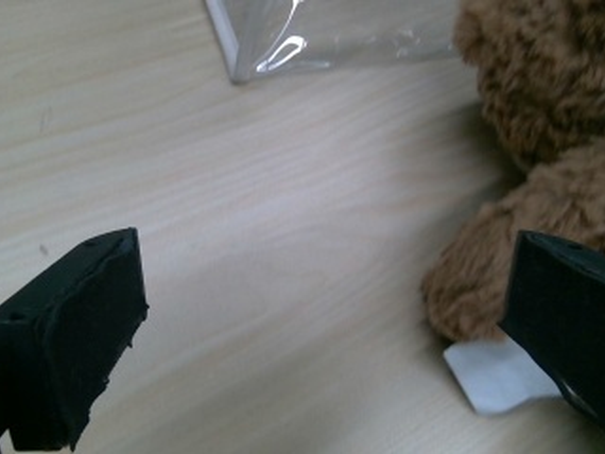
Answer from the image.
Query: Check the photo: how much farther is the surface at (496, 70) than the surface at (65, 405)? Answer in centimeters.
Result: 12.3
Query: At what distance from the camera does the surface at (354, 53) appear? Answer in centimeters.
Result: 27.5
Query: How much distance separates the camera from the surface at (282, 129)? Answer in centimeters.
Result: 23.8
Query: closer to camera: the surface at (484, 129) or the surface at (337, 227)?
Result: surface at (337, 227)
